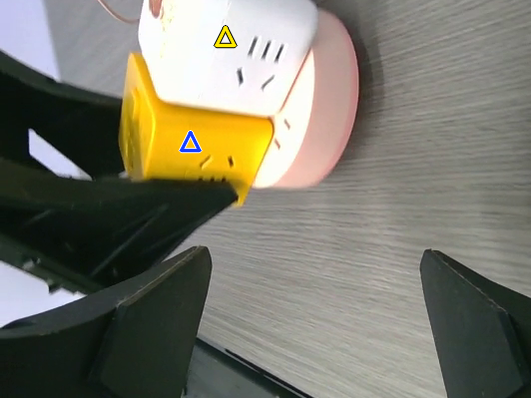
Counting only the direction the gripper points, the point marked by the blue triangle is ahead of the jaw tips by 0.054 metres.
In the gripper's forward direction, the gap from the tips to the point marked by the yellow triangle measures 0.061 metres.
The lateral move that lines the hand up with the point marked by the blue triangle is 0.056 metres left.
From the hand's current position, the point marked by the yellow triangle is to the left.
